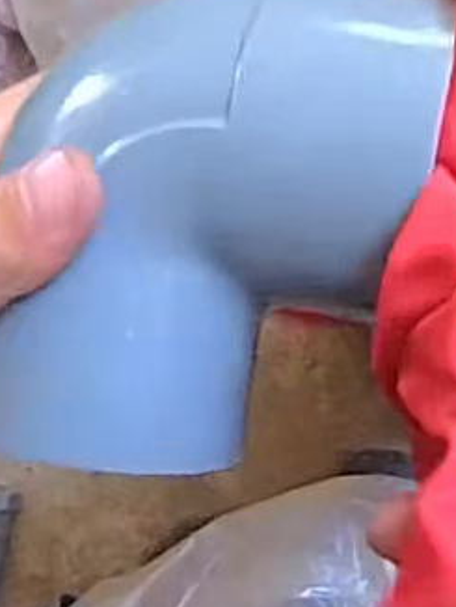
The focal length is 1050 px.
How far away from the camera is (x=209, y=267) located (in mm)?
218

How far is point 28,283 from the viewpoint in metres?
0.209

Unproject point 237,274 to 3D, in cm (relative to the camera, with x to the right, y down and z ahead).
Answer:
(0.2, -0.6, 21.8)

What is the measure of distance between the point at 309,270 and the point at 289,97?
0.105 feet

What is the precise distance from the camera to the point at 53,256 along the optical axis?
0.205 metres

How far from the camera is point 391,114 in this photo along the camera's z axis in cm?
19.4

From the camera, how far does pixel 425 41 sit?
195 mm

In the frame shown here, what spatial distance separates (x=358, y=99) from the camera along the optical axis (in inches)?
7.72

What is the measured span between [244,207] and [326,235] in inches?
0.68

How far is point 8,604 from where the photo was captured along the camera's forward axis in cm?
72.7

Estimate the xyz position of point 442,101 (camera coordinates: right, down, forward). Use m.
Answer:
(0.038, -0.036, 0.192)

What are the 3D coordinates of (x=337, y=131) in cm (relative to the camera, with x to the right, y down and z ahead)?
(2.0, -3.1, 19.7)

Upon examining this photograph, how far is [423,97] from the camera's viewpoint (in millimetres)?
193

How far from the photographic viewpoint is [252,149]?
0.203 metres

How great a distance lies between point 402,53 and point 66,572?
0.604 m

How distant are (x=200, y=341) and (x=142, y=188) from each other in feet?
0.117
